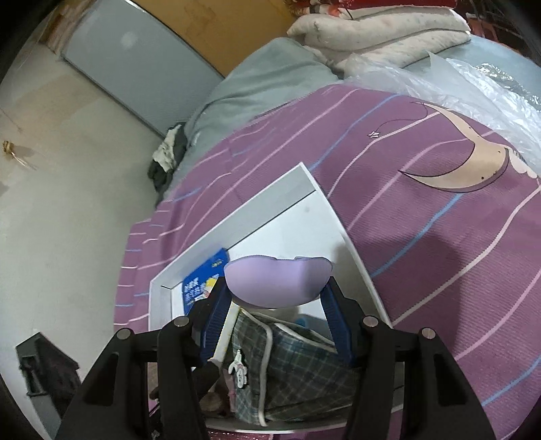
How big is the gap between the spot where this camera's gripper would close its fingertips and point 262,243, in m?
0.08

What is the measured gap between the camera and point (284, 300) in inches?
3.97

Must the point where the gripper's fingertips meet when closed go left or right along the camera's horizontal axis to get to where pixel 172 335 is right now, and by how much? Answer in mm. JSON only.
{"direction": "left", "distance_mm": 40}

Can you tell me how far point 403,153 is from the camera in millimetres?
132

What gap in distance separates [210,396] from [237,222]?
182 millimetres

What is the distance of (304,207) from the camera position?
0.651 feet

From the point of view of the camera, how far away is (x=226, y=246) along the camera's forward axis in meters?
0.23

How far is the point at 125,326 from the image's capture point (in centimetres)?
25.9

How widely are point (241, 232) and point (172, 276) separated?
0.13 m

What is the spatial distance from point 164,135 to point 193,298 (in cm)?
96.2

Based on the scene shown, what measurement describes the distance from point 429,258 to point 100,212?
73.7cm

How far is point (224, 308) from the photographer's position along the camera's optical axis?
0.317 feet

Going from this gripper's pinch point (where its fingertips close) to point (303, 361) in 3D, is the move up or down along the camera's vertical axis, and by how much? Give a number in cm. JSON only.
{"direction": "down", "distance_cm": 2.9}

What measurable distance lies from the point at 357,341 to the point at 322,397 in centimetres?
3.7

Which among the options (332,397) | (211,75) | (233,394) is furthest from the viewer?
(211,75)

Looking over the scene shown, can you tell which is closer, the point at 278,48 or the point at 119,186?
the point at 278,48

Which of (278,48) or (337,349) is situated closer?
(337,349)

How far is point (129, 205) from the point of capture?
58.9 centimetres

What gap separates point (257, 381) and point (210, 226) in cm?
18.5

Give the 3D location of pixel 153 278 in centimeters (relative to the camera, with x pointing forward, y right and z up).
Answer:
(27.7, -19.0, -8.0)

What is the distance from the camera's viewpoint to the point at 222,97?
1.705 ft

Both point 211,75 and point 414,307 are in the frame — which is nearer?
point 414,307

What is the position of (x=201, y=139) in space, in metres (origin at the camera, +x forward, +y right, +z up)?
(0.501, -0.198, 0.237)

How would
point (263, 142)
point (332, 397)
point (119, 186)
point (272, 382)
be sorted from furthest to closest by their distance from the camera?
1. point (119, 186)
2. point (263, 142)
3. point (272, 382)
4. point (332, 397)

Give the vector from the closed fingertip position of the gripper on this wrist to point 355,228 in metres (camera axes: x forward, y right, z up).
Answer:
(0.023, 0.061, 0.035)

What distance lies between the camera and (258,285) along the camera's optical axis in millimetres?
101

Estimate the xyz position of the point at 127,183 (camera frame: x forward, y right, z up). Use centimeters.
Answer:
(60.9, -54.0, 16.1)
